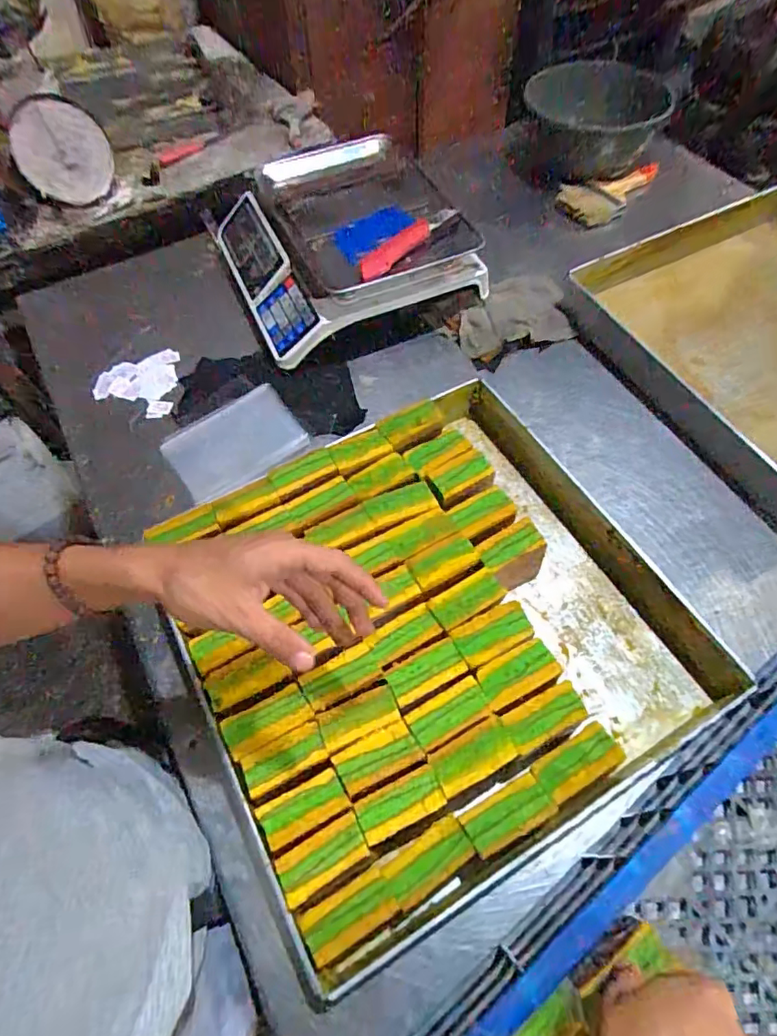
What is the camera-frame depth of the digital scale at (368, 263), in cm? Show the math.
Edges: (246, 309), (473, 225)
Real size parallel to the image plane ≈ 36.7 cm
Size in the image = √((473 − 246)² + (309 − 225)²) = 242 px
Focal length ≈ 530 px
Depth = focal length × real size / size in the image = 530 × 36.7 / 242 = 80.4 cm
